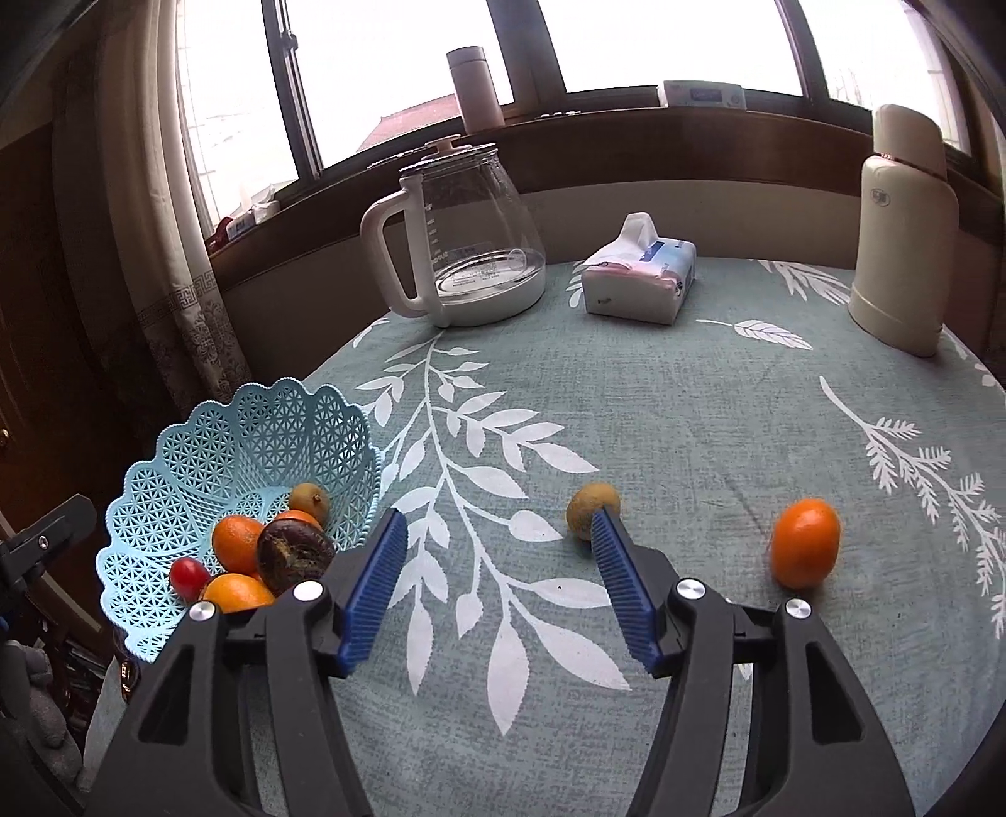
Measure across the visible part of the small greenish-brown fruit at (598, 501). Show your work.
Actual span: about 2.8 cm
Opposite edges: (570, 528), (614, 487)
Span in the image = sqrt((614 - 570)^2 + (528 - 487)^2) = 60 px
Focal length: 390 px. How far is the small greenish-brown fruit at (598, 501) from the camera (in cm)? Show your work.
Depth = focal length * actual span / span in the image = 390 * 2.8 / 60 = 18.2 cm
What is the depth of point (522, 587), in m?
0.168
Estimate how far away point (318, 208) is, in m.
0.612
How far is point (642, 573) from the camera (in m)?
0.082
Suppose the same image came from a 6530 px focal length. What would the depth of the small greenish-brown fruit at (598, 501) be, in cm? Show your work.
Depth = focal length * actual span / span in the image = 6530 * 2.8 / 60 = 304.7 cm
